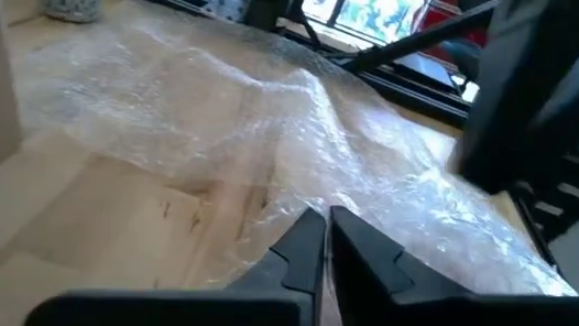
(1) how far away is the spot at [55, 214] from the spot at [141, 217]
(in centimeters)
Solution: 5.0 cm
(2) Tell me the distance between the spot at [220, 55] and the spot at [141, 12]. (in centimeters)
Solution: 12.9 cm
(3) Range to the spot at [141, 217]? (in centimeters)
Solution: 24.1 cm
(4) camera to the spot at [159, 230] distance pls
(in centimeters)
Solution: 23.8 cm
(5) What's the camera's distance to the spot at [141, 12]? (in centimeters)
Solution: 46.1 cm
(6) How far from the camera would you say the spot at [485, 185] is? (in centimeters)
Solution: 8.3 cm
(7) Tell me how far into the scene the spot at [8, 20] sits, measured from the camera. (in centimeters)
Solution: 36.3 cm
